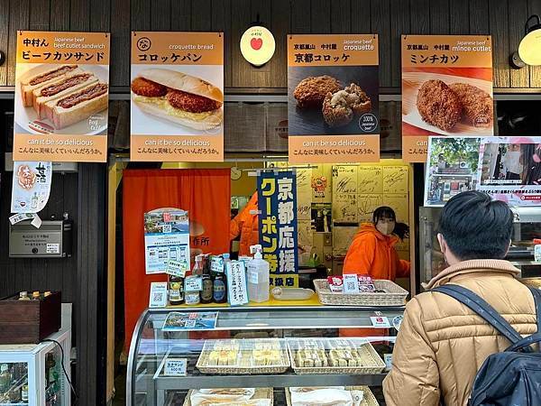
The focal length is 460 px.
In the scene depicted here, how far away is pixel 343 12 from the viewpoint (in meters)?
3.58

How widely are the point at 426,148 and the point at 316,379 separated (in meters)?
1.98

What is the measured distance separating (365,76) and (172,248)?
6.48 ft

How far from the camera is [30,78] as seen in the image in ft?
11.2

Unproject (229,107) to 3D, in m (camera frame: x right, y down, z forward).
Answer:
(-0.34, -0.78, 3.76)

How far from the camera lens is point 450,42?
3.54 m

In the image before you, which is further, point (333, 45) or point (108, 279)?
point (108, 279)

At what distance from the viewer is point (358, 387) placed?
2738mm

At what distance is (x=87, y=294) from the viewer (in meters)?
3.81

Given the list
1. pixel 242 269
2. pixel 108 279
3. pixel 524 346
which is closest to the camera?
pixel 524 346

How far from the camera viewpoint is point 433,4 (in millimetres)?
3613

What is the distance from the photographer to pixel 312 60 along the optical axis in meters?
3.48

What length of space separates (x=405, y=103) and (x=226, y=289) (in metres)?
1.96

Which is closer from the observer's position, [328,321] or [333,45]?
[328,321]

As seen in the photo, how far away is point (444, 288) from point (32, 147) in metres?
3.03

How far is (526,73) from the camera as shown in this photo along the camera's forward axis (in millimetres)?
3625

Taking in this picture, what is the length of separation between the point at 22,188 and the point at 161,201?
1.24m

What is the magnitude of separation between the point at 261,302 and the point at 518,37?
2884mm

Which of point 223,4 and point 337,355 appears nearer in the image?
point 337,355

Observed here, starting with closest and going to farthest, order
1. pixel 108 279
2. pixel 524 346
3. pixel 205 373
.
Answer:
pixel 524 346 < pixel 205 373 < pixel 108 279

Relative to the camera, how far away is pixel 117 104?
388 cm

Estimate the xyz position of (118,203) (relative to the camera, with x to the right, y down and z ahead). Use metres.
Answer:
(-1.56, 0.00, 4.67)

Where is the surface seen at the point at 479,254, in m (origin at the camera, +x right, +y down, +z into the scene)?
(0.79, 0.20, 1.72)
